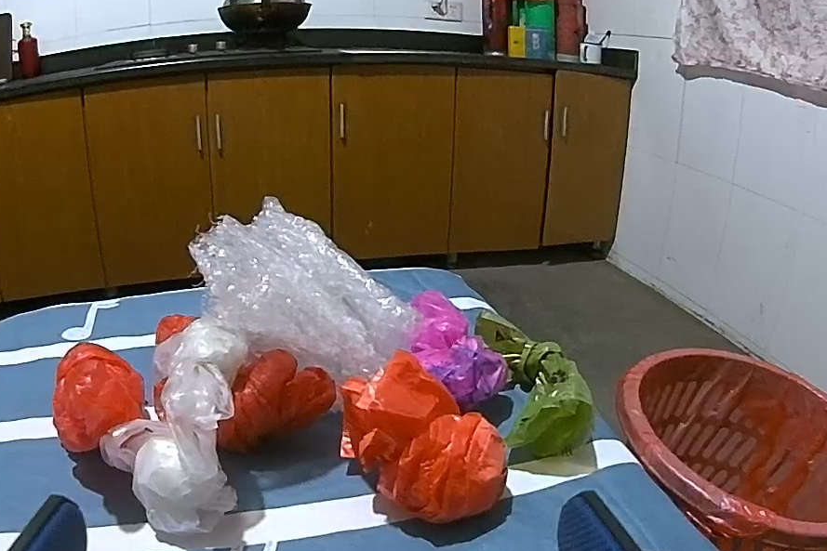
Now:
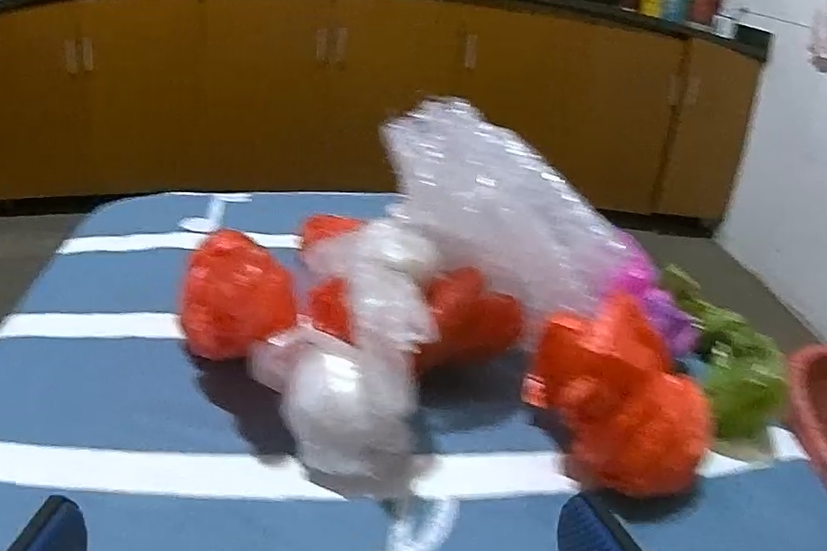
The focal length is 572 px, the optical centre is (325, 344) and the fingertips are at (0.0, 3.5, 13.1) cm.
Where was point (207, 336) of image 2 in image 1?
[72, 434]
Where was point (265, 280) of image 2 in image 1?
[104, 384]
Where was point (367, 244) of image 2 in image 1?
[184, 344]
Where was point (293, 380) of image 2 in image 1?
[136, 462]
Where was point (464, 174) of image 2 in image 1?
[246, 284]
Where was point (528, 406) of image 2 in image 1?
[345, 458]
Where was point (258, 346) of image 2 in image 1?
[105, 438]
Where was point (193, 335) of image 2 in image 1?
[63, 434]
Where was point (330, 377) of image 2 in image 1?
[159, 457]
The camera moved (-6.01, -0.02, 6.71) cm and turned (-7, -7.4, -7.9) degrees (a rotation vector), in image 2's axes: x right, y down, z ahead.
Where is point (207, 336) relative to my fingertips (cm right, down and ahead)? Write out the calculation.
Same point in image 1: (72, 434)
Lens distortion: too large to triangulate
Depth ~ 30.3 cm
Right of the camera = (x - centre x) * depth / focal length = (207 - 325) * 30.3 / 572 = -6.3 cm
Down from the camera = (y - centre y) * depth / focal length = (336 - 344) * 30.3 / 572 = -0.4 cm
From the fingertips = (right, down, depth) - fingertips = (-6.3, -0.4, 30.3) - (0.0, 3.5, 13.1) = (-6.3, -3.9, 17.2) cm
Between the fingers? no
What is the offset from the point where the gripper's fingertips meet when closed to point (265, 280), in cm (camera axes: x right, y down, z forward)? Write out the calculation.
Same point in image 1: (104, 384)
Lens distortion: too large to triangulate
Depth ~ 27.8 cm
Right of the camera = (x - centre x) * depth / focal length = (265 - 325) * 27.8 / 572 = -2.9 cm
Down from the camera = (y - centre y) * depth / focal length = (280 - 344) * 27.8 / 572 = -3.1 cm
From the fingertips = (right, down, depth) - fingertips = (-2.9, -3.1, 27.8) - (0.0, 3.5, 13.1) = (-2.9, -6.6, 14.7) cm
Between the fingers? no
